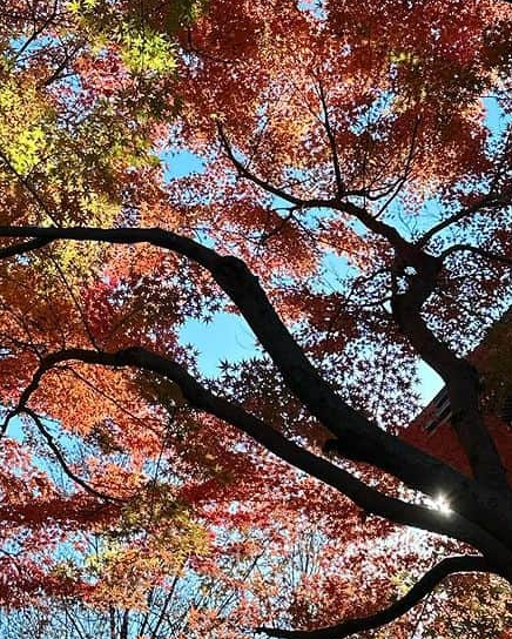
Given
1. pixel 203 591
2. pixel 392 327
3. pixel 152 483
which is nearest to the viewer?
pixel 152 483

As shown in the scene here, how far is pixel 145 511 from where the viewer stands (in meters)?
7.78

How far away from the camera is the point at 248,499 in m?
9.96

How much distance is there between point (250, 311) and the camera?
5424 mm

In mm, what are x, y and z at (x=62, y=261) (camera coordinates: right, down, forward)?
(-1310, -393, 7266)

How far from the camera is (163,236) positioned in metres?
5.40

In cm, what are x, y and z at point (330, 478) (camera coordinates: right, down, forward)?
(34, 74, 519)

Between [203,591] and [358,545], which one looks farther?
[203,591]

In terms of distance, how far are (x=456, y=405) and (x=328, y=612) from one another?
466cm

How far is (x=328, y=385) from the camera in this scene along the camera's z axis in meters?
5.24

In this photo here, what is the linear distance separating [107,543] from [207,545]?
135 centimetres

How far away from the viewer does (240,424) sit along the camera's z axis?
560cm

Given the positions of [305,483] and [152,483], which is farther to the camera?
[305,483]

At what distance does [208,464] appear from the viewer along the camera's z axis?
824 cm

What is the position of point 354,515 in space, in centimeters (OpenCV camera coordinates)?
(87, 177, 1006)

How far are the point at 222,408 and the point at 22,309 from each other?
322 cm

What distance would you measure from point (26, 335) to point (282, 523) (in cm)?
342

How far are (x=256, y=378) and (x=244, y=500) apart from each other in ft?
7.01

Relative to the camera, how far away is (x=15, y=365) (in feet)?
29.2

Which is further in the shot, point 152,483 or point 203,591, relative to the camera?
point 203,591

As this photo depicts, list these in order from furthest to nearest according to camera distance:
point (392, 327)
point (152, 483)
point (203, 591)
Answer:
point (203, 591), point (392, 327), point (152, 483)

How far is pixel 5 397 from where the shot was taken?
9.28 meters

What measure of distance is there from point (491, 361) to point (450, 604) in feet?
9.73
